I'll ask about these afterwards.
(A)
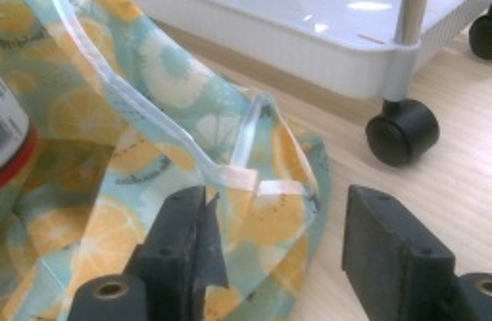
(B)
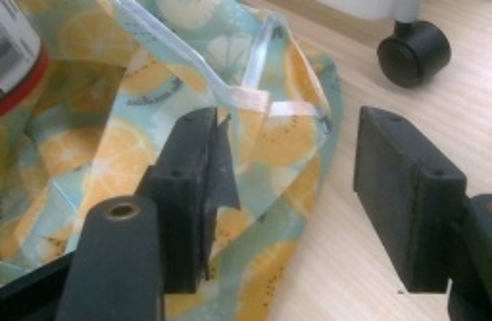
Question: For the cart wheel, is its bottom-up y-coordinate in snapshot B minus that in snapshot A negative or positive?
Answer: positive

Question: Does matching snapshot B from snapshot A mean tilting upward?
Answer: no

